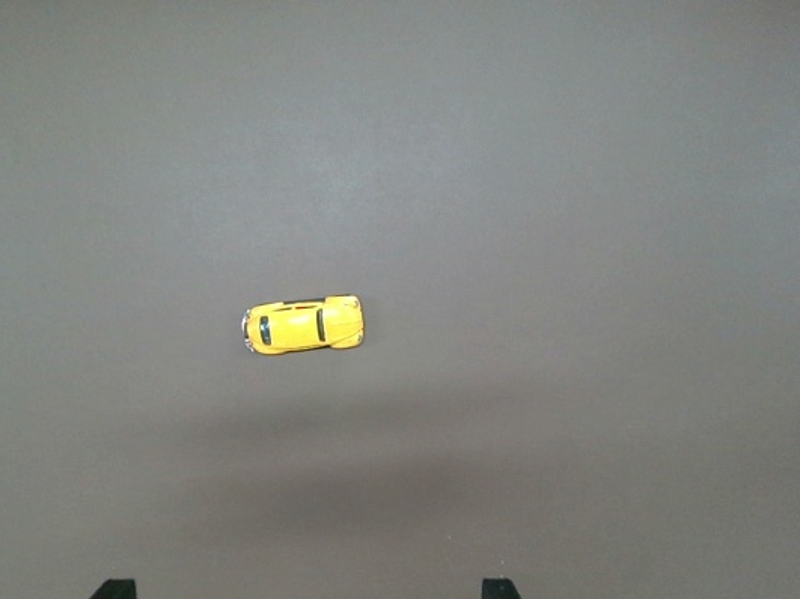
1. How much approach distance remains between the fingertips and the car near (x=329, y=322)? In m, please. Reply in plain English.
In the pointing direction, the distance still to close between the jaws and the car near (x=329, y=322) is 0.366 m.
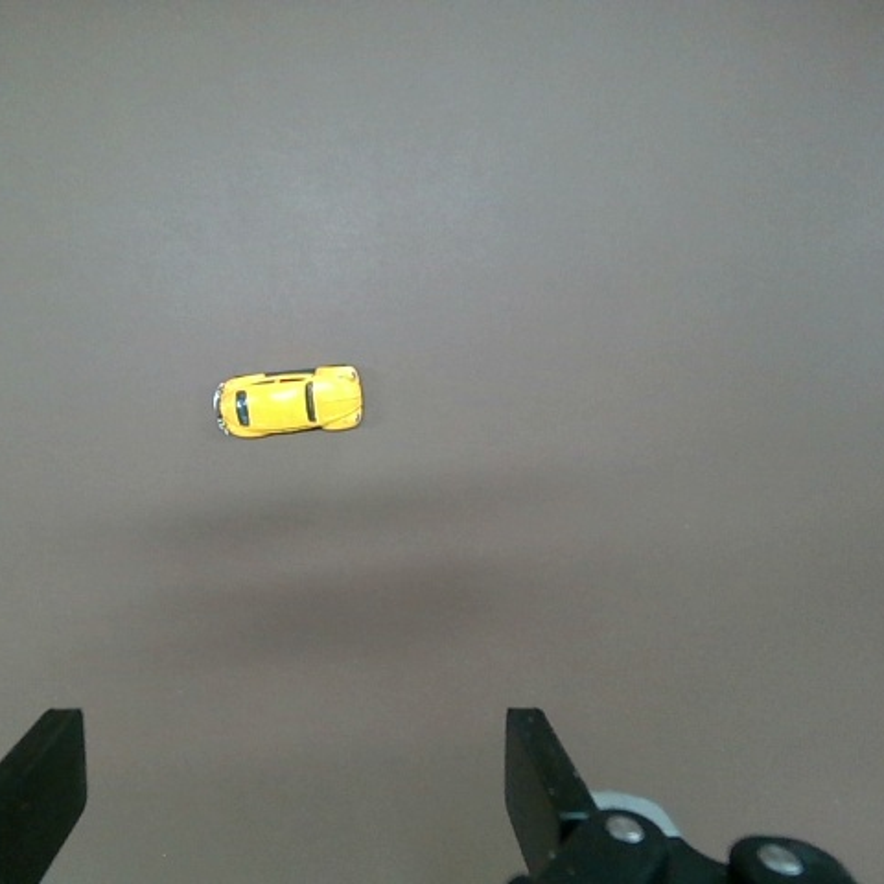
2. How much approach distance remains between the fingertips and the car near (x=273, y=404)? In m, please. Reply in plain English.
In the pointing direction, the distance still to close between the jaws and the car near (x=273, y=404) is 0.363 m.
